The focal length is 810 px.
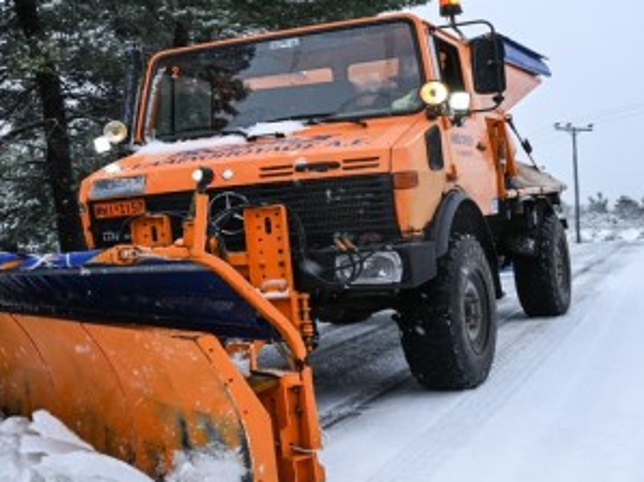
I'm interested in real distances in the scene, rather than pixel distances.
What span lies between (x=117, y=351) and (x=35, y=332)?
23.7 inches

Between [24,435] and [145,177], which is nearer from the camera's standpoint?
[24,435]

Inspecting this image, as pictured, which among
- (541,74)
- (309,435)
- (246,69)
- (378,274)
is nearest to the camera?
(309,435)

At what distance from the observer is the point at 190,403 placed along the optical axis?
2.81 m

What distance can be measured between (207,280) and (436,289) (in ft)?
6.54

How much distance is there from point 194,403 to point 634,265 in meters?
10.9

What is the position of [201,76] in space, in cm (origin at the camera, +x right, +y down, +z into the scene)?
(-79, -108, 531)

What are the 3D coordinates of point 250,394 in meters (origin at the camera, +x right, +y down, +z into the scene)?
(-0.23, 0.50, 2.60)

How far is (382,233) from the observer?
4.20 m

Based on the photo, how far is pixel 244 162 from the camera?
4251 millimetres

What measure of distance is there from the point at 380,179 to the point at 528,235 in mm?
3485

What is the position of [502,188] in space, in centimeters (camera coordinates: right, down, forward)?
(140, -41, 664)

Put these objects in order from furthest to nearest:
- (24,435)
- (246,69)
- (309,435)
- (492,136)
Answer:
(492,136) → (246,69) → (24,435) → (309,435)

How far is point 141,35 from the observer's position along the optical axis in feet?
35.5

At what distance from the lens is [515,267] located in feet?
24.9

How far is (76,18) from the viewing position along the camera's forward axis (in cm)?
1008

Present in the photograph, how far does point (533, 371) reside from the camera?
5.37 metres

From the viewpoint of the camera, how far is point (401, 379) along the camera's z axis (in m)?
5.29

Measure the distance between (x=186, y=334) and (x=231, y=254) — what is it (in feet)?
4.19

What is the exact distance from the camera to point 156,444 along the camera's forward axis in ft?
9.88

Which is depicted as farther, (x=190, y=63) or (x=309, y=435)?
(x=190, y=63)

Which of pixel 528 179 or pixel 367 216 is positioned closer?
pixel 367 216

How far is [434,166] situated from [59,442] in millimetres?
2532
